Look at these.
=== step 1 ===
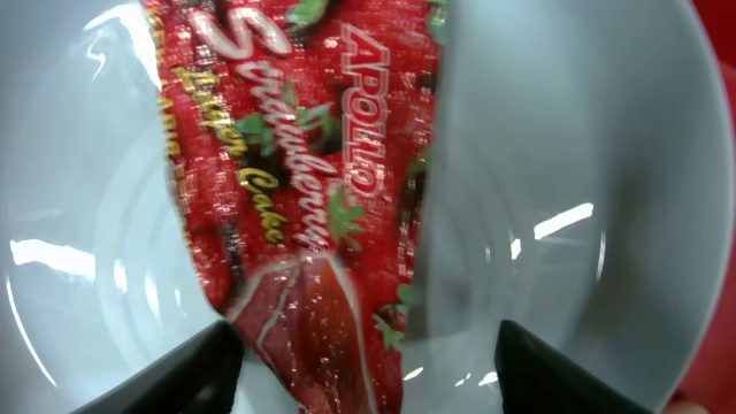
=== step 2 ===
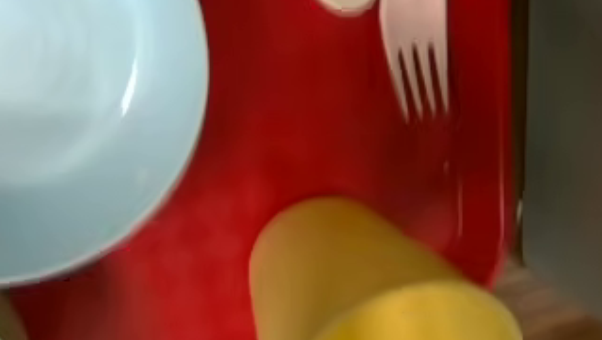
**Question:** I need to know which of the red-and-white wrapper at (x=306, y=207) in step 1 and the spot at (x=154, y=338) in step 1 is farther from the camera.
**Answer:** It's the spot at (x=154, y=338) in step 1.

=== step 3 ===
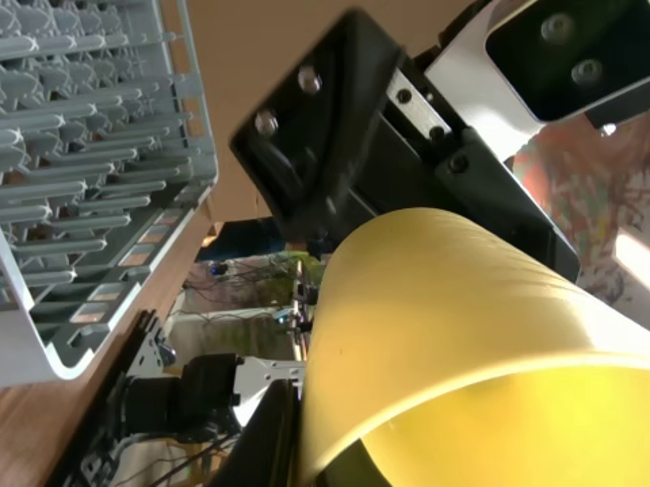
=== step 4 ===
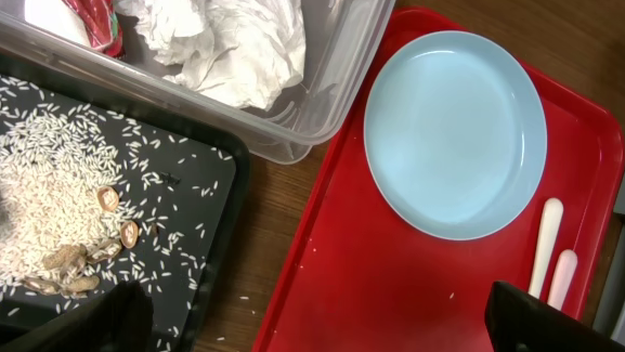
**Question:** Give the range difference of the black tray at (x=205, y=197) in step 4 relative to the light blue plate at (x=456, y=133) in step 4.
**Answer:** Something like -49 mm.

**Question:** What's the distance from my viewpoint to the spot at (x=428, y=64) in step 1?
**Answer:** Estimated at 74 mm.

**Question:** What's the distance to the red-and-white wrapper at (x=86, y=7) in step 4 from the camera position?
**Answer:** Maybe 248 mm.

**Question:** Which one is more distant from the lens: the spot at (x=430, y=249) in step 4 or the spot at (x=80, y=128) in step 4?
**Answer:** Looks like the spot at (x=430, y=249) in step 4.

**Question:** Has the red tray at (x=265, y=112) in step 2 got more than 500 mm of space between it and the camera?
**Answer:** No.

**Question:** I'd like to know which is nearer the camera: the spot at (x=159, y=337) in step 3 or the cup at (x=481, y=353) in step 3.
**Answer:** The cup at (x=481, y=353) in step 3, by the look of it.

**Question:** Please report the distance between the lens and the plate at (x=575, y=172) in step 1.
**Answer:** The plate at (x=575, y=172) in step 1 sits about 95 mm away.

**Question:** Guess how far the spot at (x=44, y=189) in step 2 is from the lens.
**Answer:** 192 mm, roughly.

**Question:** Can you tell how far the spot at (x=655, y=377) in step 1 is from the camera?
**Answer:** 119 mm, roughly.

